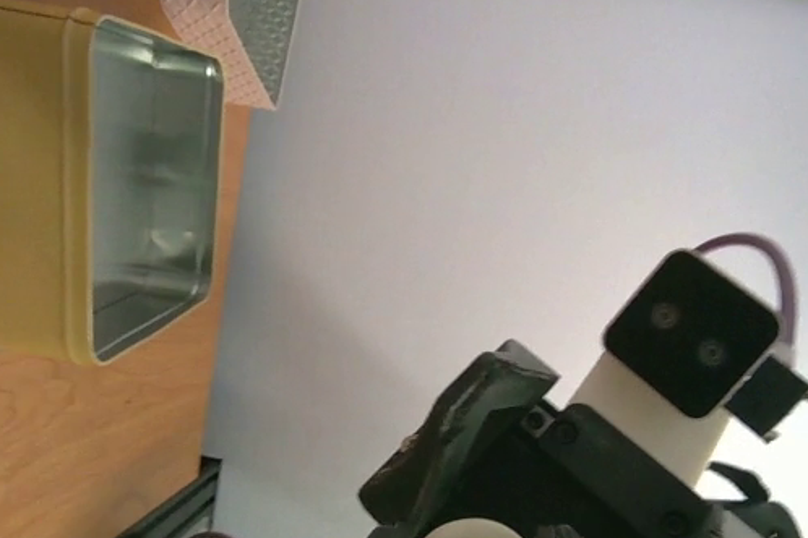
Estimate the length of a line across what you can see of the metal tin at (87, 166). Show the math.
Real span ≈ 17.1 cm
Edge pixels: (76, 362), (96, 14)
Span in pixels = √((96 - 76)² + (362 - 14)²) = 349 px
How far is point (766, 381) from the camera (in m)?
0.189
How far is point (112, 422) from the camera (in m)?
0.490
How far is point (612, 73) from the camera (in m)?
0.792
